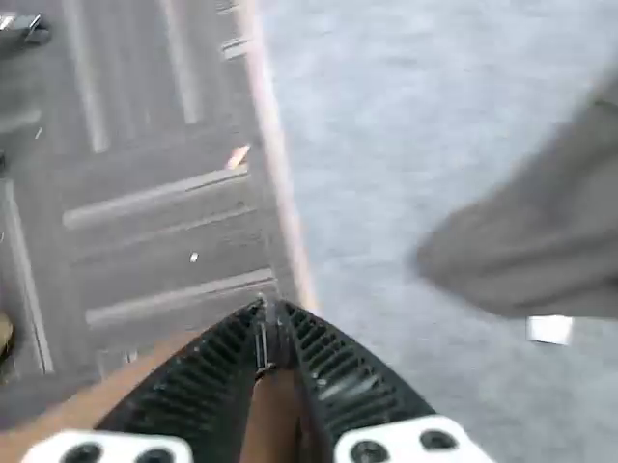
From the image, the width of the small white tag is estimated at 1.3 centimeters.
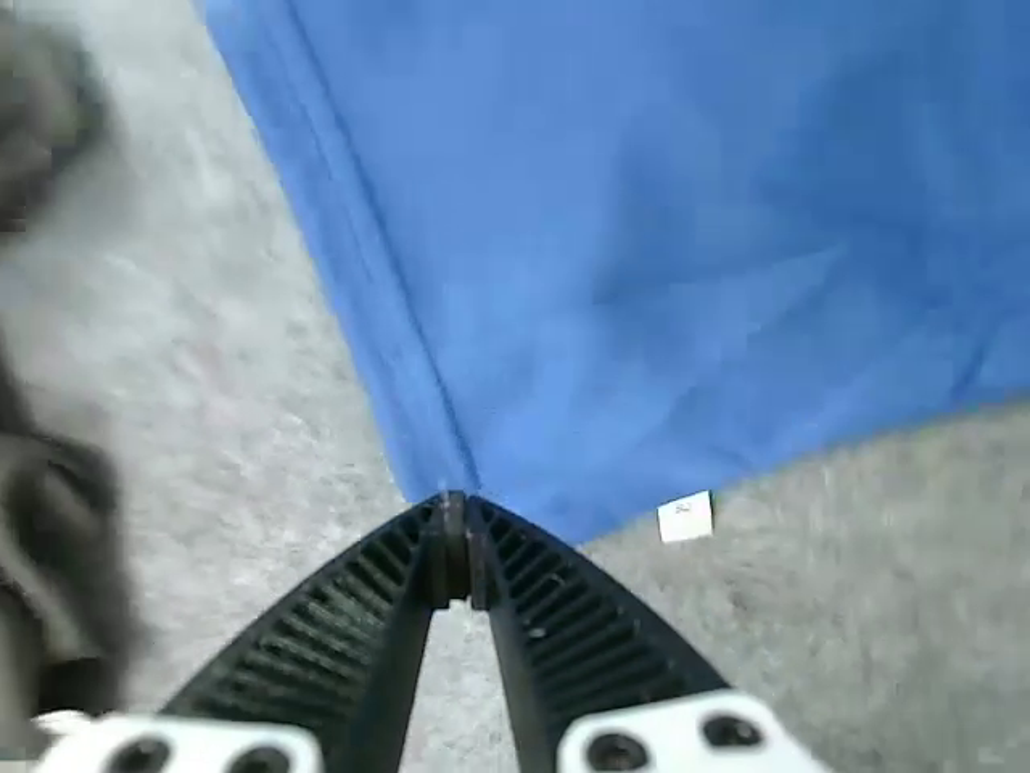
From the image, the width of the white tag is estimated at 1.5 centimeters.
